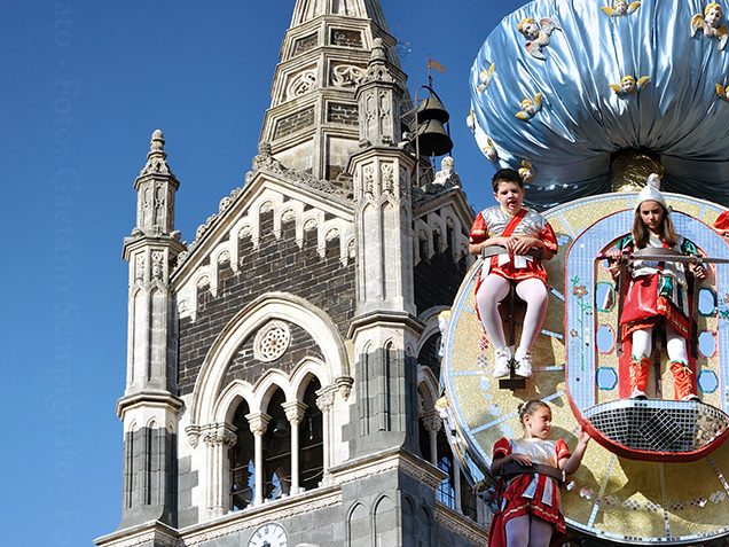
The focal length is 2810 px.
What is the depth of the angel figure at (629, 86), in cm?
2017.2
